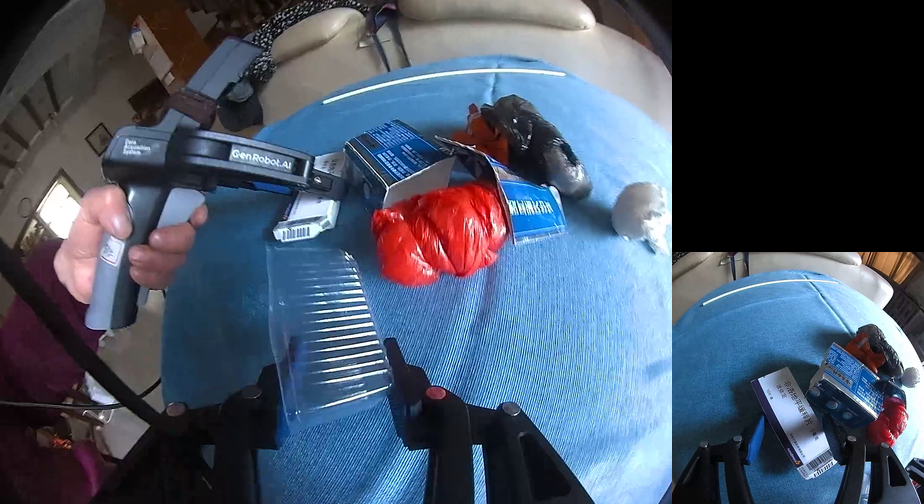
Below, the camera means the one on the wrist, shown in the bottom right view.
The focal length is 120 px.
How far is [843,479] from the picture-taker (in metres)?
0.040

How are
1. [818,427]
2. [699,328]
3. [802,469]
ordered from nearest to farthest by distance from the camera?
[802,469]
[818,427]
[699,328]

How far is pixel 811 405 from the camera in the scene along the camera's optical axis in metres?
0.125

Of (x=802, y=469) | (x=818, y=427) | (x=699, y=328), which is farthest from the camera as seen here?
(x=699, y=328)

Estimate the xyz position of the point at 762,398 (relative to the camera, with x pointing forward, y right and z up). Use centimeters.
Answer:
(10.1, -3.1, -1.8)

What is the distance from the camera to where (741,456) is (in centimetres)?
5.5

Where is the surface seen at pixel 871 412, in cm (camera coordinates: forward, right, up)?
(9.2, 6.9, -3.1)

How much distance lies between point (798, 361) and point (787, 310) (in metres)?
0.119

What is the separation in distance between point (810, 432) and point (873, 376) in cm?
8.9

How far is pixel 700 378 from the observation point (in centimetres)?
11.1

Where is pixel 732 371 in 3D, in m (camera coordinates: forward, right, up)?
(0.124, -0.076, 0.008)

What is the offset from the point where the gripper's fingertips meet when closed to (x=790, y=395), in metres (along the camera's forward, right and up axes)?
(-0.022, -0.001, 0.027)

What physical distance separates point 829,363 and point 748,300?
0.229 metres

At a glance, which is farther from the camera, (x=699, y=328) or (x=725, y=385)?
(x=699, y=328)

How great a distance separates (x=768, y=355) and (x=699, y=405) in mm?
104

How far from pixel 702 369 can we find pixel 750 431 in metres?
0.109

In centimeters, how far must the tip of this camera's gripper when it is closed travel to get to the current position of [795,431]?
3.4

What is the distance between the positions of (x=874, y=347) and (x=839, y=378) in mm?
107

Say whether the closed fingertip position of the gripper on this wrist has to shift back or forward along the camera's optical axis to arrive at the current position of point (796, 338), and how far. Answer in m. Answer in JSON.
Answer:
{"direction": "forward", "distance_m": 0.037}

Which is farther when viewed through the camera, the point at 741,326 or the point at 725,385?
the point at 741,326

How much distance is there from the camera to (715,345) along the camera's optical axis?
0.136 metres

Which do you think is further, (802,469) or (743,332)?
(743,332)

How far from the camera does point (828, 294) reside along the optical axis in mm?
289

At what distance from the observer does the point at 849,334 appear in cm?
20.1

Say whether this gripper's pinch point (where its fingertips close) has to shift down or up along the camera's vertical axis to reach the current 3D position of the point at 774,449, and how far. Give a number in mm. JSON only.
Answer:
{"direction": "down", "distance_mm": 25}

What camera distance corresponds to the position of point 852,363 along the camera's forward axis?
112mm

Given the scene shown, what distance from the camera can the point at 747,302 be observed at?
197mm
